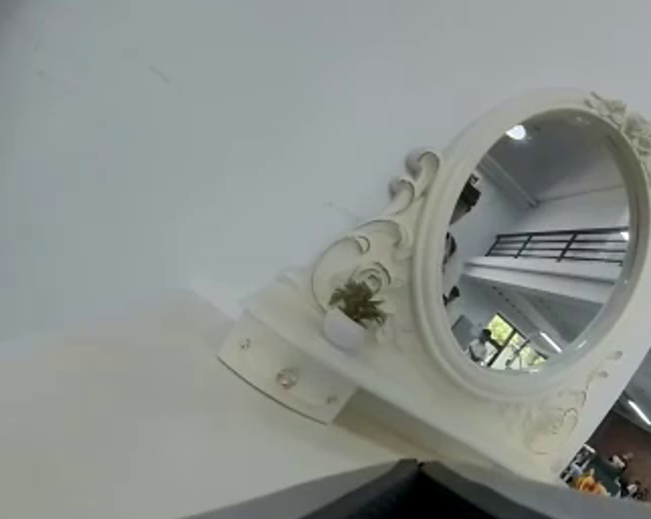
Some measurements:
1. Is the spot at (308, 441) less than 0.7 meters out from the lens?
yes
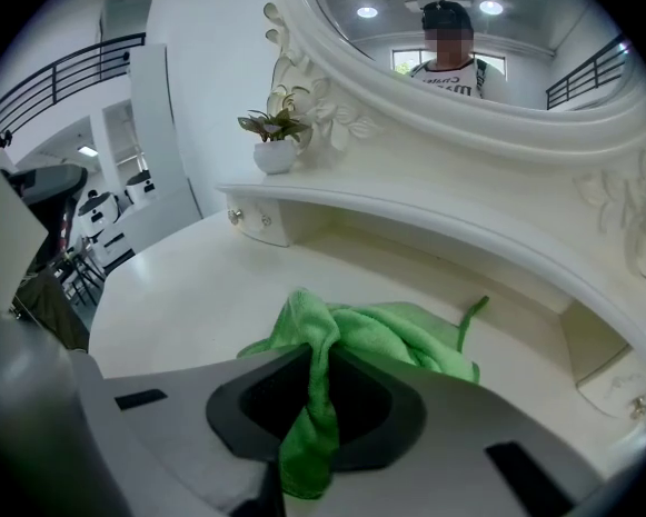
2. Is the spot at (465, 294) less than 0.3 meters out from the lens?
yes
